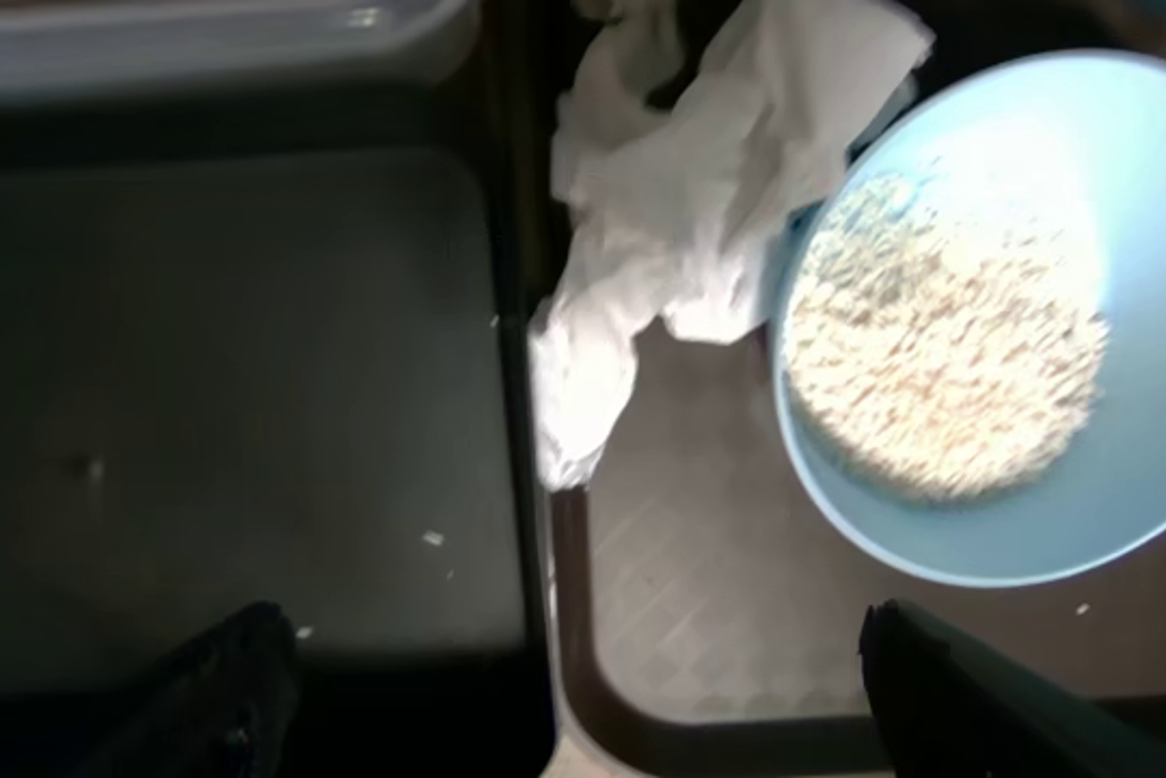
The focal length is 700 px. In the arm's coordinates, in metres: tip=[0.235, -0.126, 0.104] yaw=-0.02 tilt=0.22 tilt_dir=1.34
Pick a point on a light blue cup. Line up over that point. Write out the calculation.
Light blue cup: pixel (1119, 122)
Spot straight below the gripper: (555, 448)
Gap right in the image ≈ 0.123 m
Gap up in the image ≈ 0.078 m
Image right, in the arm's axes = (cos(yaw), sin(yaw)) = (cos(-0.02), sin(-0.02)) = (1.000, -0.020)
Image up, in the arm's axes = (-sin(yaw), cos(yaw)) = (0.020, 1.000)
Move = gap right · image right + gap up · image up = 0.123 · (1.000, -0.020) + 0.078 · (0.020, 1.000) = (0.125, 0.076) m
Target = tip + move = (0.235, -0.126) + (0.125, 0.076) = (0.360, -0.050) m
Distance to move = √(0.125² + 0.076²) = 0.146 m
Lined up to begin with (within 0.02 m)? 0.146 ≥ 0.02, so no
